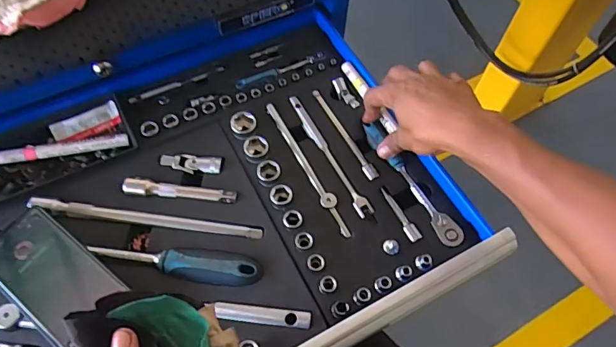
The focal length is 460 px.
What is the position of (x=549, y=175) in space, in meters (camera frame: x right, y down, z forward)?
(0.187, 0.001, 0.355)

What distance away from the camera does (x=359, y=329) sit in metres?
0.431

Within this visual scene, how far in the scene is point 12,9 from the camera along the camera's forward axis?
495mm

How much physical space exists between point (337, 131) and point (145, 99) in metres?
0.241

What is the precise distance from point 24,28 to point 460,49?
4.662 feet

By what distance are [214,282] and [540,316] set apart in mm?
999

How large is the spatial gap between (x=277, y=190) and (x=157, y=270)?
0.483 ft

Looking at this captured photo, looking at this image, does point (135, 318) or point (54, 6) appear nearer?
point (135, 318)

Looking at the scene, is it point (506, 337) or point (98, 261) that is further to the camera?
point (506, 337)

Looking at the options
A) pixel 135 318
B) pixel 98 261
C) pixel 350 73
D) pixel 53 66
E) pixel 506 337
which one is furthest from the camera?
pixel 506 337

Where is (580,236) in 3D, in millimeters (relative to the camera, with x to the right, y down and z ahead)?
(202, 46, 340)

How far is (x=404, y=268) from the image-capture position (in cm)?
47.3

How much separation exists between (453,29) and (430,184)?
48.95 inches

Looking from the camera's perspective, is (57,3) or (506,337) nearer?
(57,3)

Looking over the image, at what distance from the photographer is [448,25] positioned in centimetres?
159.9

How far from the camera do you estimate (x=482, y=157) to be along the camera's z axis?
388 millimetres

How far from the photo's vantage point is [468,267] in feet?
1.483

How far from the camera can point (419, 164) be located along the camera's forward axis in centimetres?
52.6

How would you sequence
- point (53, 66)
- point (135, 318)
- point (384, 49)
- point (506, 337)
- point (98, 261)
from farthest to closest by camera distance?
point (384, 49)
point (506, 337)
point (53, 66)
point (98, 261)
point (135, 318)

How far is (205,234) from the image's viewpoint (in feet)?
1.601

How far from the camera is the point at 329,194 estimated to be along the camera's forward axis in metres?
0.513

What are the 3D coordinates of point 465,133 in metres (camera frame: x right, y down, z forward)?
(0.137, -0.035, 0.400)

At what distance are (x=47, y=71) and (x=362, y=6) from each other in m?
1.435
